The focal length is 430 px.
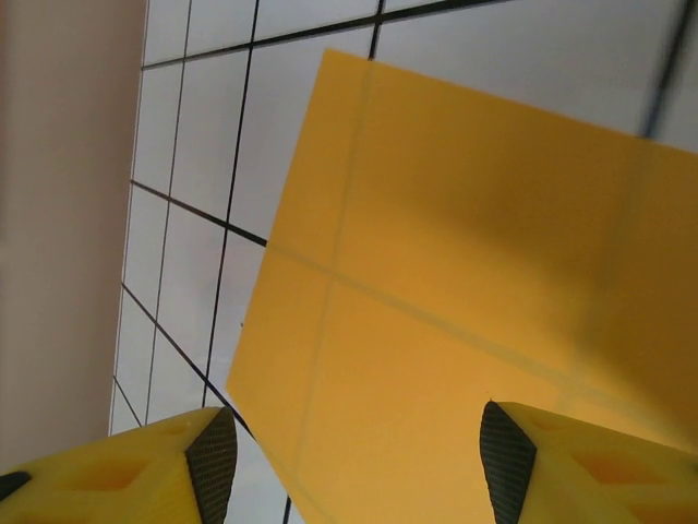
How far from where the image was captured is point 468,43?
0.437 ft

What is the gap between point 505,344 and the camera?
12.3 cm

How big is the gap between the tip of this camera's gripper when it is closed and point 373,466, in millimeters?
81

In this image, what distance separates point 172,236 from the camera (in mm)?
320

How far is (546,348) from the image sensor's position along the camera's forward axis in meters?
0.114

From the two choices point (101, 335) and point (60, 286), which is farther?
point (101, 335)

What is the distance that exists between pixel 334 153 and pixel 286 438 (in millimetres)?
134

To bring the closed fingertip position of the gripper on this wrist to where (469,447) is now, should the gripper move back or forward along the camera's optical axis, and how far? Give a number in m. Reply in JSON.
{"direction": "forward", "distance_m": 0.039}

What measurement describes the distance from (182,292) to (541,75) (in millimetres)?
263

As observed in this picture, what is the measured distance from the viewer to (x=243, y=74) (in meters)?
0.240

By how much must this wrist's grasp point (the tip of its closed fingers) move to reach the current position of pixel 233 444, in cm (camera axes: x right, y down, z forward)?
(-2.7, 0.4, 0.0)

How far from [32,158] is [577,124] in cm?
44.0

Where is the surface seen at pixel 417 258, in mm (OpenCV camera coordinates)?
(23, -3, 148)

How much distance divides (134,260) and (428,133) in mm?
332

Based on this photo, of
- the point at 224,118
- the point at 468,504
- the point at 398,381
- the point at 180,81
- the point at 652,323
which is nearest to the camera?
the point at 652,323

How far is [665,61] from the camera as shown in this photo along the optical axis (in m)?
0.095

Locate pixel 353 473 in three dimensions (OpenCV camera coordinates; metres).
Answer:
(0.002, 0.082, 0.170)

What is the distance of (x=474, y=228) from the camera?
131 mm

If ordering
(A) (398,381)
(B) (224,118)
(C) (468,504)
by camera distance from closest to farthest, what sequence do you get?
(C) (468,504) < (A) (398,381) < (B) (224,118)

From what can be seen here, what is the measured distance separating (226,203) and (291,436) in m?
0.136

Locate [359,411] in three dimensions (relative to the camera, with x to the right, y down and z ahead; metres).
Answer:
(0.004, 0.056, 0.168)

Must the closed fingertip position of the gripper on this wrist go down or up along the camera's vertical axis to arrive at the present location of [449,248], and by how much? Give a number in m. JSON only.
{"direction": "up", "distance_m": 0.040}

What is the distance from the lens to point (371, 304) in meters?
0.164

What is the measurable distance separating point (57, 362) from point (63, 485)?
1.496 feet

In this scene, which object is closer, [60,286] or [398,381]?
[398,381]

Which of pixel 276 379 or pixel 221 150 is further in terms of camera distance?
pixel 221 150

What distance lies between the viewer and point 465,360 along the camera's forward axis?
13.3cm
